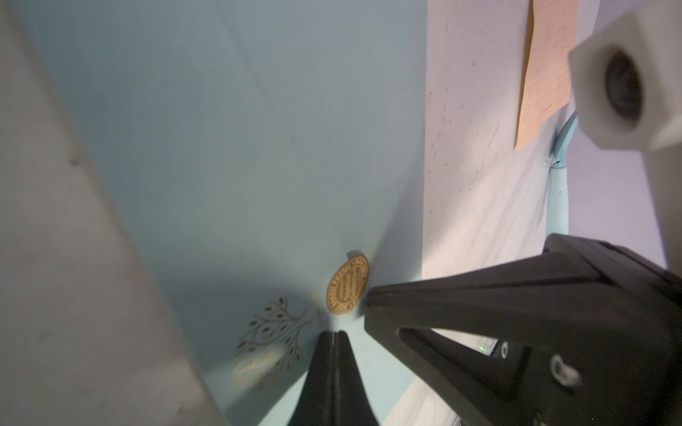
Input: The peach lined letter paper @ column 545, row 65 or the gold round seal @ column 347, row 286, farther from camera?
Output: The peach lined letter paper is deeper.
Input: How far into the scene is the spot at pixel column 256, row 308, counting from the camera? In inches, please.
Output: The spot at pixel column 256, row 308 sits about 3.0 inches away.
Input: What is the distance between the camera and the spot at pixel column 479, row 126? In inches, please.
Output: That's 6.1 inches.
Input: Tell me the distance from the viewpoint to the spot at pixel column 322, row 381. In inches, please.
Output: It's roughly 2.7 inches from the lens.
Input: From this vantage point, how far off is the spot at pixel column 206, row 273? In inches, please.
Output: I'd say 2.5 inches.
Input: Is the distance from the camera to the spot at pixel column 481, row 208 smaller than the distance from the camera to the spot at pixel column 596, row 326?
Output: No.
Input: What's the depth of the spot at pixel column 445, row 216 in this frame? In inches, please.
Output: Depth: 6.0 inches.
